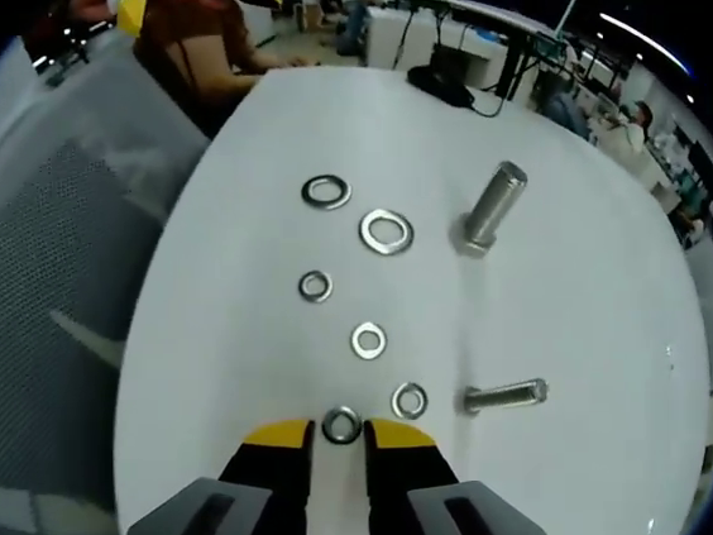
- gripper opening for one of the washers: 0.020 m.
